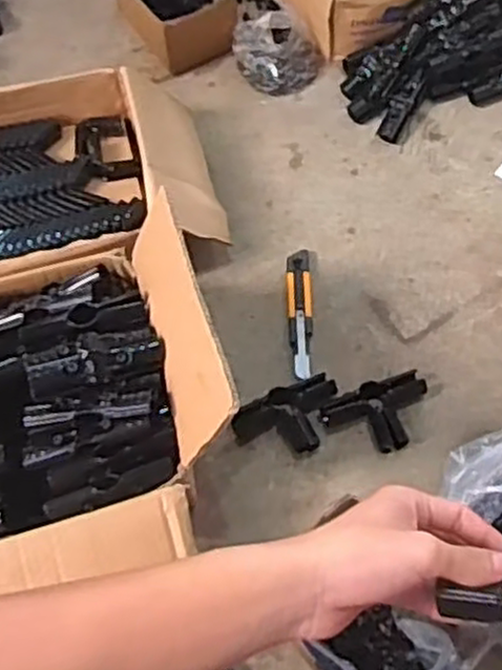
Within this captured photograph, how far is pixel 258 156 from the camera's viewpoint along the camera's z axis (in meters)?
1.130

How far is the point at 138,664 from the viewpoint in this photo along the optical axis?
398 millimetres

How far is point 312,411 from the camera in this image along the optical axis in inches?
36.91

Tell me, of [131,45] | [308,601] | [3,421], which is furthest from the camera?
[131,45]

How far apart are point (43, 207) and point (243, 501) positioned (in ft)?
1.510

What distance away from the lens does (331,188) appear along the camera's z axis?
1.103 m

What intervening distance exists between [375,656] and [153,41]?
0.903 meters

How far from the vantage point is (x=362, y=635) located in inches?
32.05

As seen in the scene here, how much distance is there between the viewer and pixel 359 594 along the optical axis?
0.424m

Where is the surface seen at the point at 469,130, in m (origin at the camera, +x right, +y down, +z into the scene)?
(0.333, -0.311, 1.126)

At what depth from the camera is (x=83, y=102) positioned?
1.092 m

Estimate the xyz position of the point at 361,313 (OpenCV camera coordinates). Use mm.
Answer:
(148, -30, 1005)

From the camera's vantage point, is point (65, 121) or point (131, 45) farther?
point (131, 45)

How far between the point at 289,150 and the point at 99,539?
2.089 ft

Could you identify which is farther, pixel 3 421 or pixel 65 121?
pixel 65 121

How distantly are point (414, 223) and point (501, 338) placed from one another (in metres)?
0.209

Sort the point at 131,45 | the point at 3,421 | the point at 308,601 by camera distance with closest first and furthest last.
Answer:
1. the point at 308,601
2. the point at 3,421
3. the point at 131,45

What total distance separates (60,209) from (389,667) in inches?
26.82

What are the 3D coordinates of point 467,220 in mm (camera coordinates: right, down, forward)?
(311, -165, 1066)

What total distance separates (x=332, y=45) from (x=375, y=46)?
70 millimetres

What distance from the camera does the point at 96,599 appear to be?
39.7cm

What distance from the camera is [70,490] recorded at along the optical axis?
2.599 ft
